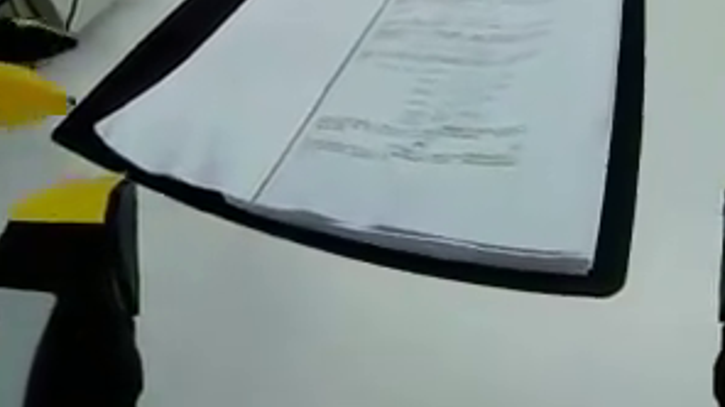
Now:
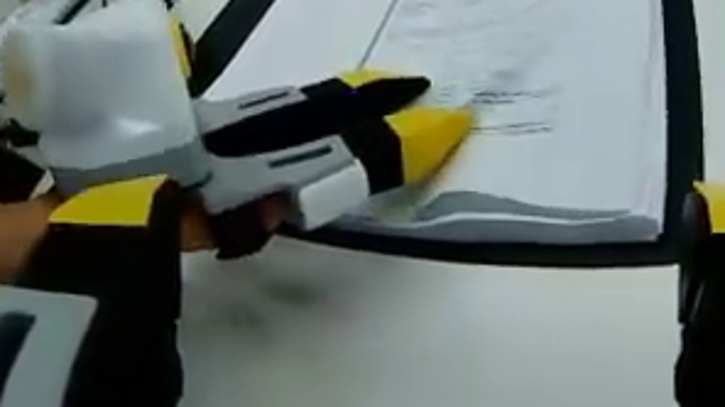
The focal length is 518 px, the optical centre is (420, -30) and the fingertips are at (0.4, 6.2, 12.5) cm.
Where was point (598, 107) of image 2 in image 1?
[553, 152]
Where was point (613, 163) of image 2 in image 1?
[558, 203]
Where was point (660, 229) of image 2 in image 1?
[590, 266]
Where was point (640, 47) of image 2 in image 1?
[594, 109]
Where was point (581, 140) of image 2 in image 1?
[534, 179]
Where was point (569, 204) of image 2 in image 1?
[512, 237]
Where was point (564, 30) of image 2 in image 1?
[528, 80]
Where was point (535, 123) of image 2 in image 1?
[495, 157]
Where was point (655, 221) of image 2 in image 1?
[586, 260]
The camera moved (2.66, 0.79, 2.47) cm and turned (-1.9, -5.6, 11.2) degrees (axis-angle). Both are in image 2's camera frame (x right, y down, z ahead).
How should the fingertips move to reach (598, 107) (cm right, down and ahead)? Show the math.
Same point in image 1: (553, 152)
Lens distortion: significant, but it mostly cancels in the depth
Without the rotation = (553, 152) rotated by (1.9, 5.6, -11.2) degrees = (639, 104)
Shift in x = 639 − 598 = 41 px
Pixels from centre = 639 − 420 = 219 px
Depth = (focal length × move right − pixels from centre × move ahead) ÷ shift = (518 × 2.66 − 219 × 2.47) ÷ 41 = (1377.88 − 540.93) ÷ 41 = 836.95 ÷ 41 = 20.4 cm
Right of the camera ≈ 7.6 cm
Down from the camera ≈ 5.8 cm
From the fingertips = (right, down, depth) − fingertips = (7.6, 5.8, 20.4) − (0.4, 6.2, 12.5) = (7.2, -0.4, 7.9) cm
Would the fingertips close on that exact spot? no
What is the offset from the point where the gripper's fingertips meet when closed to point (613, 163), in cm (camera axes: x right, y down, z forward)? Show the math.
Same point in image 1: (558, 203)
Lens distortion: too large to triangulate
Depth by eye ≈ 18.1 cm
Right of the camera ≈ 7.5 cm
Down from the camera ≈ 7.4 cm
From the fingertips = (right, down, depth) − fingertips = (7.5, 7.4, 18.1) − (0.4, 6.2, 12.5) = (7.1, 1.2, 5.6) cm
Would the fingertips close on that exact spot? no
